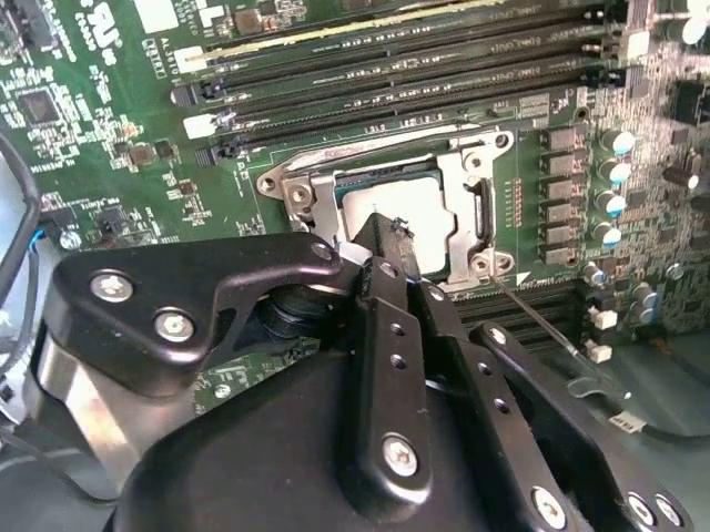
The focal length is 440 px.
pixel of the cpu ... (404, 211)
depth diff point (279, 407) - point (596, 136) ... -10.8 centimeters
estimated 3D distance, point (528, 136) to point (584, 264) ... 7.1 centimeters
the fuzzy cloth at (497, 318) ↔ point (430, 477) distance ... Not found
